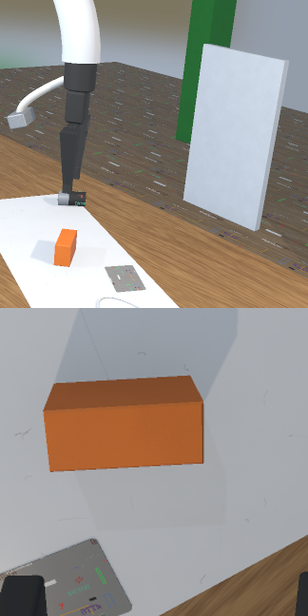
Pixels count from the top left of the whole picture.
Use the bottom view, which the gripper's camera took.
Please determine how far apart the card at column 68, row 589 and the surface at column 89, row 437 are. Roughly is fine. Reply in plain English.
Answer: approx 0.12 meters
Work out how far the surface at column 288, row 441 is from the block at column 124, row 424. Roughly is fine. Reply in plain English.
Answer: About 0.10 meters.
Which is closer to where the photo was taken from, the block at column 124, row 424 or the card at column 68, row 589? Reply in plain English.
Answer: The block is closest.
If I'm looking through this camera, how far away is the surface at column 119, row 578? Roughly is fine. Reply in plain English.
Answer: Roughly 0.31 meters from the viewpoint.
Could you estimate how much farther the surface at column 288, row 441 is from the camera than the surface at column 89, row 437? Roughly is fine. Reply in plain English.
Answer: Looks like 0.05 meters.
Estimate how far from the lens the surface at column 126, row 362 is. Roughly is fine. Reply in plain English.
Answer: I'd say 0.25 meters.
